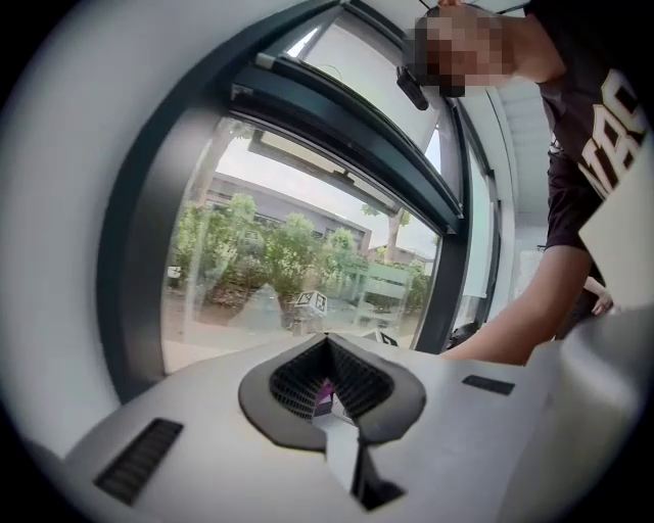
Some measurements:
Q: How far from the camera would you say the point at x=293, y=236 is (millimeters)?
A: Roughly 319mm
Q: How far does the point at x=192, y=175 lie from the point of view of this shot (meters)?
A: Roughly 0.21m
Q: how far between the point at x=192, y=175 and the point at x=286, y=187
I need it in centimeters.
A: Roughly 18cm
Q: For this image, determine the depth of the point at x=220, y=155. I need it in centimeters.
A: Roughly 23cm
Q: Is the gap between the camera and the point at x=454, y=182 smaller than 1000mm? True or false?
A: True
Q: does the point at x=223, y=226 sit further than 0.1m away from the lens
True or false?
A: True
